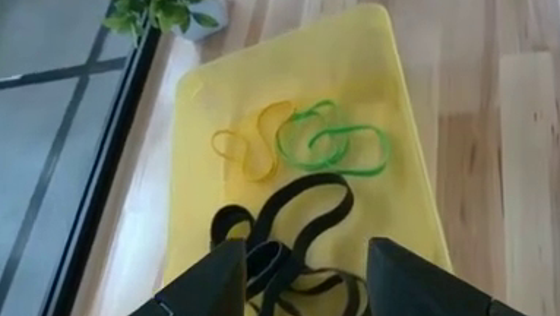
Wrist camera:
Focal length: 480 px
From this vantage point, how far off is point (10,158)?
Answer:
2.192 m, roughly.
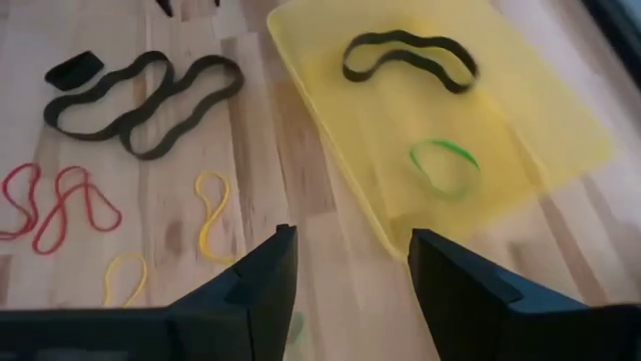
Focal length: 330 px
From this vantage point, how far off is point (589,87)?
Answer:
0.322 m, roughly.
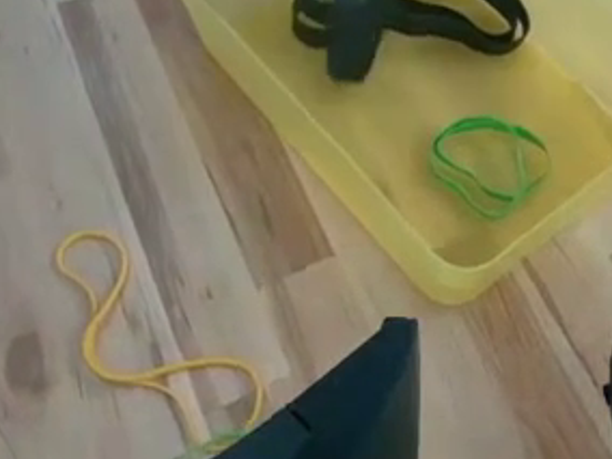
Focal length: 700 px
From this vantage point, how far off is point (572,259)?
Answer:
0.358 m, roughly.
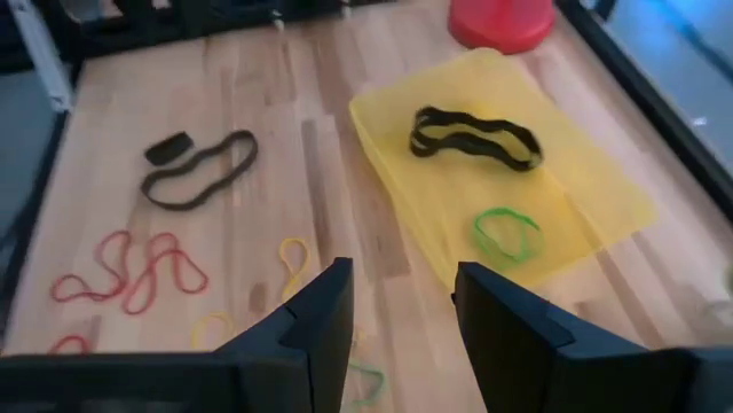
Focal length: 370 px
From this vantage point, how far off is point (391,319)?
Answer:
0.342 m, roughly.
